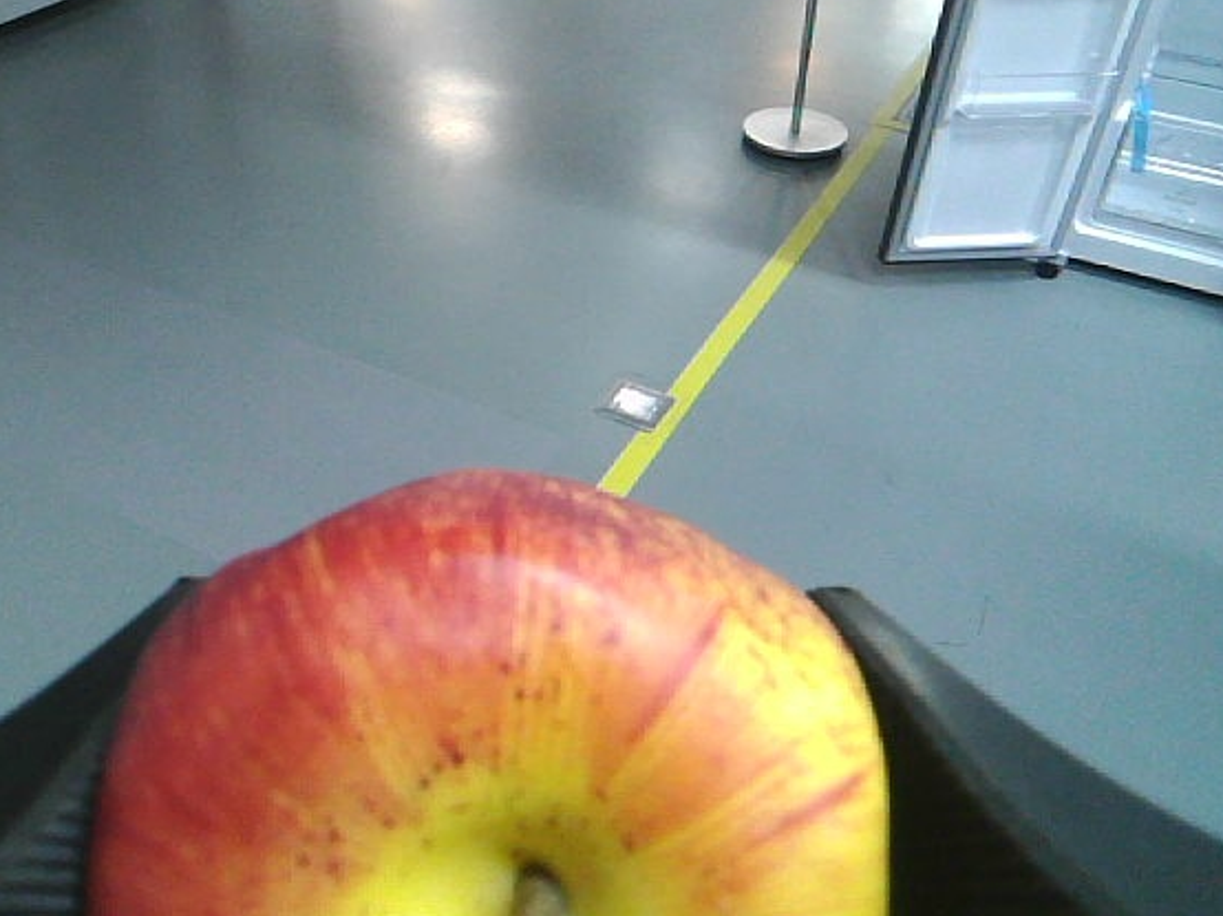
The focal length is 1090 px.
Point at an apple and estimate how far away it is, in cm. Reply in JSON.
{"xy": [497, 711], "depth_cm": 8.4}
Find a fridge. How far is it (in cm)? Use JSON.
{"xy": [1071, 115], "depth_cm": 210.9}
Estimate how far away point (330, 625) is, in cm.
8.6
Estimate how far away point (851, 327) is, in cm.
220.3
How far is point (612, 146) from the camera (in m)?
2.874
